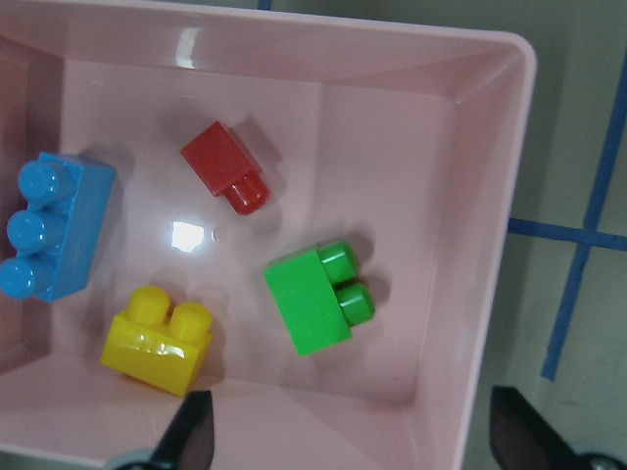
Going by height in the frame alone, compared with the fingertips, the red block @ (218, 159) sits higher.
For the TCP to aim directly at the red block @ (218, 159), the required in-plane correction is 2.9 inches to the left and 3.6 inches up.
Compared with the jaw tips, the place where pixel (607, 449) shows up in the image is lower.
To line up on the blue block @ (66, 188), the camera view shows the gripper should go up.
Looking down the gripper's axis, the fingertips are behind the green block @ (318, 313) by 5.5 inches.
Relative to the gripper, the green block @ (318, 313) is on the left.
